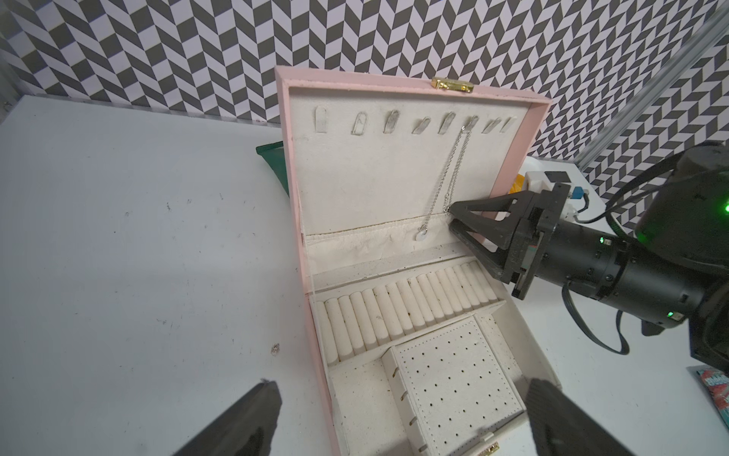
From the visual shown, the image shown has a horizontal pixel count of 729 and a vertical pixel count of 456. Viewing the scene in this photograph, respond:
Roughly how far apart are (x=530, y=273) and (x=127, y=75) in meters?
0.614

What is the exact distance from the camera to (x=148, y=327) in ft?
0.865

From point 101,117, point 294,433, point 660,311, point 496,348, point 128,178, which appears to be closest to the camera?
point 660,311

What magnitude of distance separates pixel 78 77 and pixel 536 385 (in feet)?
2.165

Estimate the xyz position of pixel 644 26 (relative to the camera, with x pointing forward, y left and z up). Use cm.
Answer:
(50.2, -51.3, 40.0)

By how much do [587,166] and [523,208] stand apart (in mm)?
732

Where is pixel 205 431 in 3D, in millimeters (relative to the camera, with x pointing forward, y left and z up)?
(66, 46, -46)

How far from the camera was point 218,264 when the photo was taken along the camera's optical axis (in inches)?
12.42

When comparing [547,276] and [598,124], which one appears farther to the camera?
[598,124]

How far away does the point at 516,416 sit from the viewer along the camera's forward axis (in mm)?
247

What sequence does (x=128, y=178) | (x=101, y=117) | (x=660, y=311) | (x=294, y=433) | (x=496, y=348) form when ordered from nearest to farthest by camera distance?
1. (x=660, y=311)
2. (x=294, y=433)
3. (x=496, y=348)
4. (x=128, y=178)
5. (x=101, y=117)

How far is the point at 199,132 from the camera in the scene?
425 millimetres

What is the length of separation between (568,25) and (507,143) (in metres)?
0.401

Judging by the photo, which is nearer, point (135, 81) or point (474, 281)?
point (474, 281)

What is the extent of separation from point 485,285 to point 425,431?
0.568 ft

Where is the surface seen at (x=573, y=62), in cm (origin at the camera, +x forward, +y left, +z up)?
(52.9, -39.4, 34.9)

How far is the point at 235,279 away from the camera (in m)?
0.312

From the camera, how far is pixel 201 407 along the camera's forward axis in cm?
24.3

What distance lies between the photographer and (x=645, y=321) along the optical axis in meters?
0.217

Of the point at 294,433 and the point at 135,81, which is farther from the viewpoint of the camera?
the point at 135,81

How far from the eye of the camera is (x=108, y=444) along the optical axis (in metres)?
0.215

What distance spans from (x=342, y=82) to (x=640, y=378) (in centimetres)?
57.3

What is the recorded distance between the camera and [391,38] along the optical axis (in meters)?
0.425
